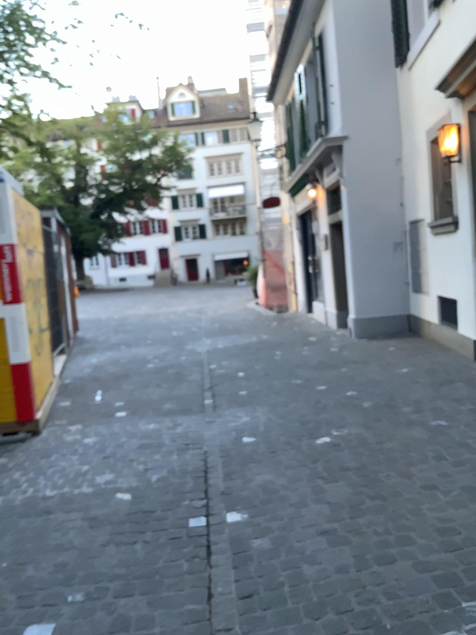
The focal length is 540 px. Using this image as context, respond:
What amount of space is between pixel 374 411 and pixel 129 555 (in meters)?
2.29

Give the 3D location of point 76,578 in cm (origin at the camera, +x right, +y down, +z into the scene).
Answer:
(-70, 117, 234)

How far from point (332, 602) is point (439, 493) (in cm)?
99

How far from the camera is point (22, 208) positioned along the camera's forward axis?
4.73 meters

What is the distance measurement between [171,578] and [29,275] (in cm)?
332

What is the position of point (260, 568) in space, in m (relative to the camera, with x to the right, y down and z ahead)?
(0.10, 1.10, 2.30)

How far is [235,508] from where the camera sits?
2861 mm

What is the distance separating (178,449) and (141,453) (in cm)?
27

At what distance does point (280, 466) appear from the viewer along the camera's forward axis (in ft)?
11.0

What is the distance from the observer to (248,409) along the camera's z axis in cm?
482

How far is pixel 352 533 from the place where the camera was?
96.3 inches

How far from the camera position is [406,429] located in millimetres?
3680

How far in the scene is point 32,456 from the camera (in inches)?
156

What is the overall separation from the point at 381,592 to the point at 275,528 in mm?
692

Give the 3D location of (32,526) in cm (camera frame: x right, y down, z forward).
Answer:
(-110, 115, 287)

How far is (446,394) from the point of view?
171 inches

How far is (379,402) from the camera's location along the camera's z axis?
435 centimetres
